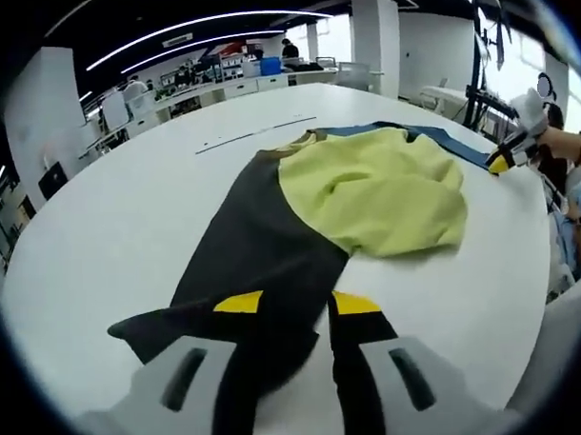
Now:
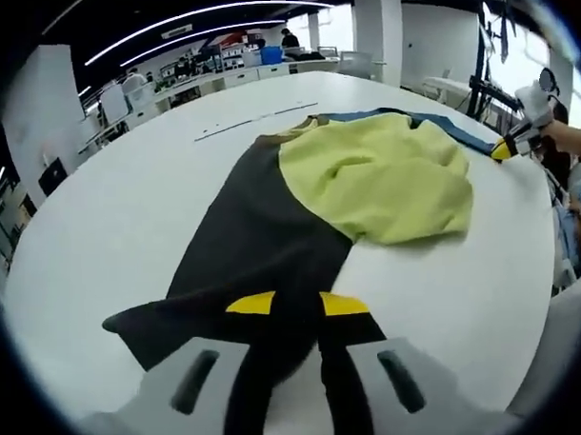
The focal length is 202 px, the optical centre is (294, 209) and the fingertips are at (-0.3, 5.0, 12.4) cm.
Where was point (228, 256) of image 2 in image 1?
[231, 267]
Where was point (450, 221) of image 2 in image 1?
[444, 233]
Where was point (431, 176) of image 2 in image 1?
[426, 191]
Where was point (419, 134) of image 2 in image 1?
[415, 149]
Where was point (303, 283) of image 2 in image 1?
[301, 294]
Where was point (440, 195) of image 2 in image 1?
[434, 209]
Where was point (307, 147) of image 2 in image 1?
[305, 162]
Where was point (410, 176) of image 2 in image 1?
[405, 191]
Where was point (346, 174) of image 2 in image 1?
[343, 189]
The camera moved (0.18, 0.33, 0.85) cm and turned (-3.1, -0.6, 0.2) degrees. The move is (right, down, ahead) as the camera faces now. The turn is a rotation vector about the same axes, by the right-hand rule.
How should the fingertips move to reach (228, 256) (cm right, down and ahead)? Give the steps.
In image 1: (231, 267)
Lens distortion: small
With the camera's turn undone = (231, 267) rotated by (3.1, 0.6, -0.2) degrees = (234, 255)
Shift in x = 234 − 228 = 6 px, too small to triangulate
Depth ≈ 15.1 cm
Right of the camera ≈ -5.3 cm
Down from the camera ≈ 3.7 cm
Offset = (right, down, depth) − fingertips = (-5.3, 3.7, 15.1) − (-0.3, 5.0, 12.4) = (-5.0, -1.3, 2.7) cm
Is that point where the fingertips would close? no
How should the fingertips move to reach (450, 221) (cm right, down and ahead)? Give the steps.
In image 1: (444, 233)
Lens distortion: too large to triangulate
Depth ≈ 14.1 cm
Right of the camera ≈ 14.1 cm
Down from the camera ≈ 1.1 cm
Offset = (right, down, depth) − fingertips = (14.1, 1.1, 14.1) − (-0.3, 5.0, 12.4) = (14.4, -3.9, 1.7) cm
Is that point where the fingertips would close? no
